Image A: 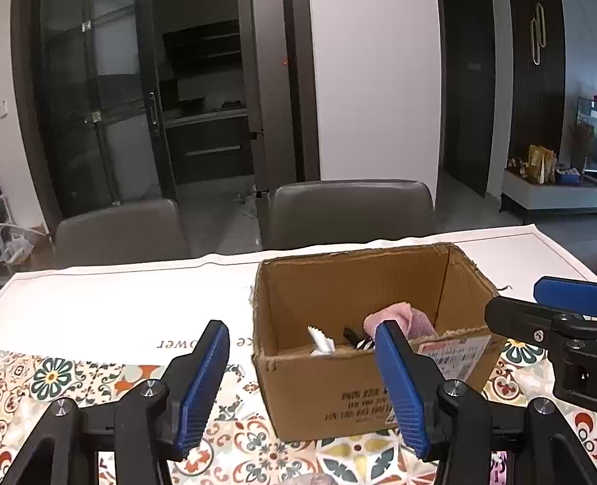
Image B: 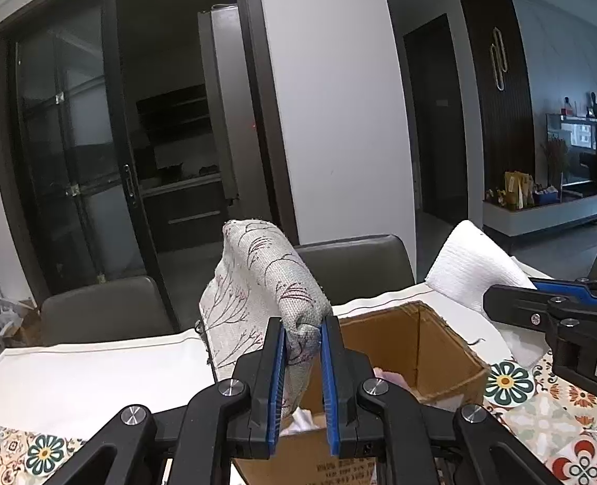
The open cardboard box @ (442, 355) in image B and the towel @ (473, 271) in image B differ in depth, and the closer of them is the towel.
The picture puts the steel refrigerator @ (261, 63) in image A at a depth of 4.4 feet.
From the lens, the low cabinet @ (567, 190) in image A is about 6.1 feet away.
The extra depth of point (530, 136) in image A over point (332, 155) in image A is 2.2 feet.
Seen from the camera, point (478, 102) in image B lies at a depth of 6.9 feet.
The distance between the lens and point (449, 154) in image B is 9.2 feet.
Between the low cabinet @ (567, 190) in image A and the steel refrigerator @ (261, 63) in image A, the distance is 7.9 feet.
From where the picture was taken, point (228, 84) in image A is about 10.3 feet away.
